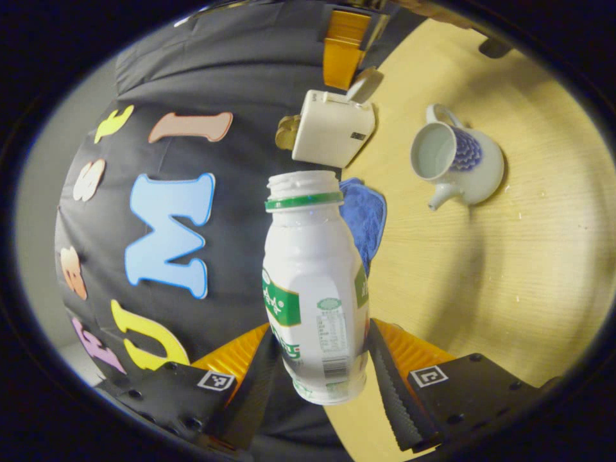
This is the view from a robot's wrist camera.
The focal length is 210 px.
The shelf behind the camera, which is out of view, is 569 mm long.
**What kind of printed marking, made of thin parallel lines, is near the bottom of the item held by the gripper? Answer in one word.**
Barcode

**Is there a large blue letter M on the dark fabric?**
Yes, there is a large blue letter M on the dark fabric.

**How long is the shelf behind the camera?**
569 mm

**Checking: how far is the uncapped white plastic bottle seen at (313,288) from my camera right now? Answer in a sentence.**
The z-distance from the camera to the uncapped white plastic bottle seen at (313,288) is 8.5 centimeters.

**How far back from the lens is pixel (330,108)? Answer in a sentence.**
By my estimate, pixel (330,108) is 35.3 centimeters from the camera.

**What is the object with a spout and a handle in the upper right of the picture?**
It is a white teapot with a blue pattern, and it has no lid on.

